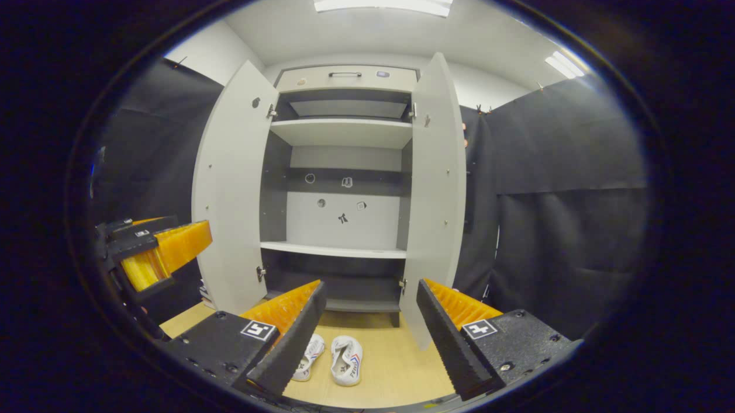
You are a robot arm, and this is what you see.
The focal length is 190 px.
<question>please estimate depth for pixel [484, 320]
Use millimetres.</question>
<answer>Its depth is about 64 millimetres.</answer>
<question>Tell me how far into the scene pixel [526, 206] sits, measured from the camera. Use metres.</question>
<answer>The depth is 0.846 metres.</answer>
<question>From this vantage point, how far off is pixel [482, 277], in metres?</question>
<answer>Estimated at 1.085 metres.</answer>
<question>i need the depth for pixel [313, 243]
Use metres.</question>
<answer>Roughly 0.815 metres.</answer>
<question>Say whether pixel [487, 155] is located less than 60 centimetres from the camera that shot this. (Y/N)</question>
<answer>N</answer>
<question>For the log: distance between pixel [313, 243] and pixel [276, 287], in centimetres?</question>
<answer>My estimate is 29.4 centimetres.</answer>
